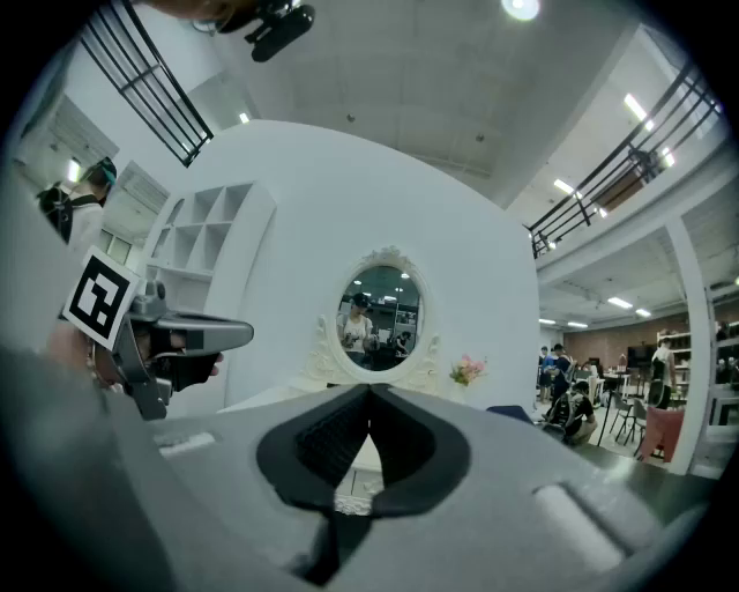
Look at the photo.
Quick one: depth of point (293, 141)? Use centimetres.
about 128.4 cm
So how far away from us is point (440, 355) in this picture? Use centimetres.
about 81.9 cm
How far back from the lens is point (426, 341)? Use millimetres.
about 826 mm
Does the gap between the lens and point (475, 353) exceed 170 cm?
no
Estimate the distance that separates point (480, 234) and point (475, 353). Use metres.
about 0.762 m
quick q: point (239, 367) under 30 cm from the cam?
no
